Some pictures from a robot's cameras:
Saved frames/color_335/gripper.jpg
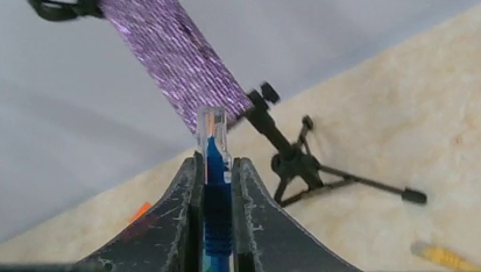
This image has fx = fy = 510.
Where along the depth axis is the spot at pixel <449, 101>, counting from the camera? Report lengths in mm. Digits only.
525
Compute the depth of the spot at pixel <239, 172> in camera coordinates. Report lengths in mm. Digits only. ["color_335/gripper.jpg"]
130
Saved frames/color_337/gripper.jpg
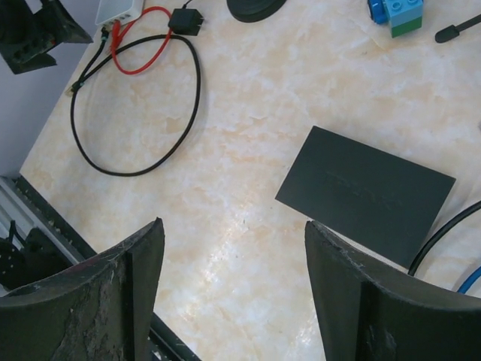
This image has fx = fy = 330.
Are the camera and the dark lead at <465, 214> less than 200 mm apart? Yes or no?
no
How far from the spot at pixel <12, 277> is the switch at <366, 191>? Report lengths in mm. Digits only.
500
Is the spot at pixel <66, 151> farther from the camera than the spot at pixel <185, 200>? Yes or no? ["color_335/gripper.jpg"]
yes
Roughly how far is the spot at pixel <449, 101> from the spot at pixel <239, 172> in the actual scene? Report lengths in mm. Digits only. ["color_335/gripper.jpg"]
454
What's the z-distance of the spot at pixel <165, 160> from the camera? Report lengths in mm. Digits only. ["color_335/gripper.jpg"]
753
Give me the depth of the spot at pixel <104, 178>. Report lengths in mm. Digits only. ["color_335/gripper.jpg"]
785
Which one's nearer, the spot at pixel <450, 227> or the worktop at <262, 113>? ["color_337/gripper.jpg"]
spot at pixel <450, 227>
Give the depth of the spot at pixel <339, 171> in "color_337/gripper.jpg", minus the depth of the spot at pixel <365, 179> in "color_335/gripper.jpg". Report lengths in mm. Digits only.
-131
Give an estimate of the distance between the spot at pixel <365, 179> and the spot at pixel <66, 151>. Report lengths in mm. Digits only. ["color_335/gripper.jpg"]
458
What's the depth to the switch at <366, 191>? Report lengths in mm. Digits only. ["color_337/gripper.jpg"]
341
